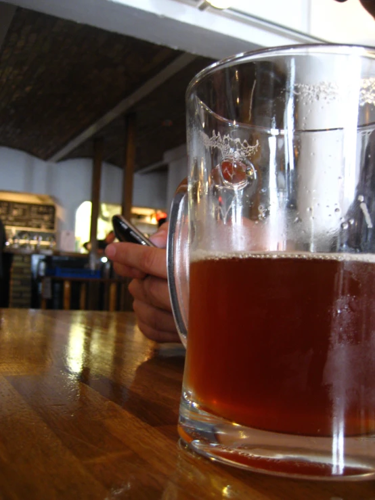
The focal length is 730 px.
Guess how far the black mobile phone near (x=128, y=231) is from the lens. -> I'd say 944 mm.
